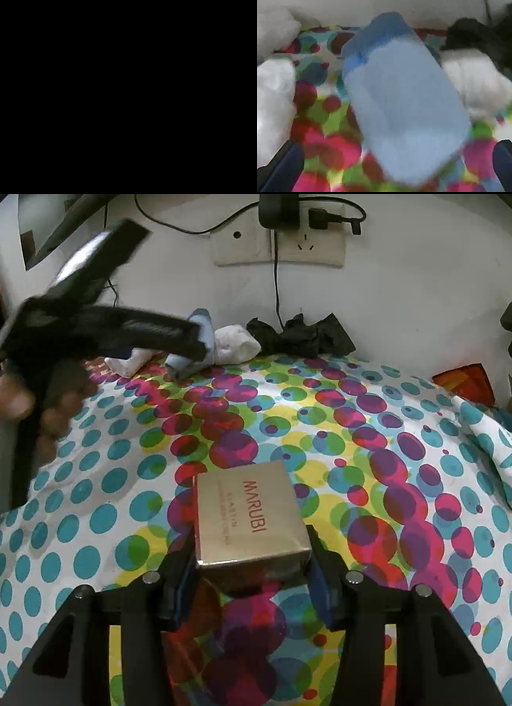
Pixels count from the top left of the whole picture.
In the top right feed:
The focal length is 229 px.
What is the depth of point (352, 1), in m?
0.198
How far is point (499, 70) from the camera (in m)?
0.176
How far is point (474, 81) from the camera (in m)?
0.133
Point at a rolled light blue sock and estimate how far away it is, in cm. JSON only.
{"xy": [402, 99], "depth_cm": 12.2}
